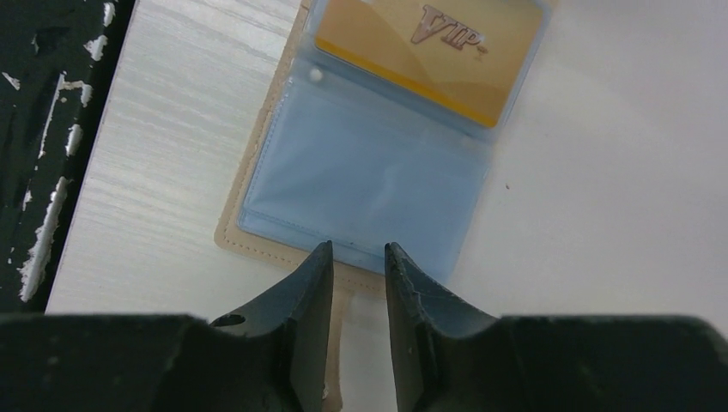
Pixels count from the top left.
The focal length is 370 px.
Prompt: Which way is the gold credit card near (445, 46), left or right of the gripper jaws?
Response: Right

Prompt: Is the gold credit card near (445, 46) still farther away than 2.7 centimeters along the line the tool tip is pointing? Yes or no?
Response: Yes

